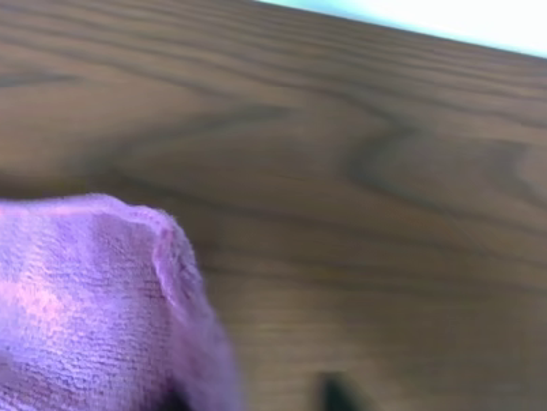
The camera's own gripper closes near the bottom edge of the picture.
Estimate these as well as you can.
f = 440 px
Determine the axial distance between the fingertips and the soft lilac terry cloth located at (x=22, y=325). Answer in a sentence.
The soft lilac terry cloth lies ahead of the gripper tips, along the gripper axis, by 8.0 cm.
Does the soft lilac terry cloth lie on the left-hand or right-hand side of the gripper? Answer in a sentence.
Measured against the claw, the soft lilac terry cloth lies left.
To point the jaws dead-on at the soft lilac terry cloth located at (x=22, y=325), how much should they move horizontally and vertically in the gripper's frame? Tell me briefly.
You'd move 9.8 cm to the left and 3.6 cm down.
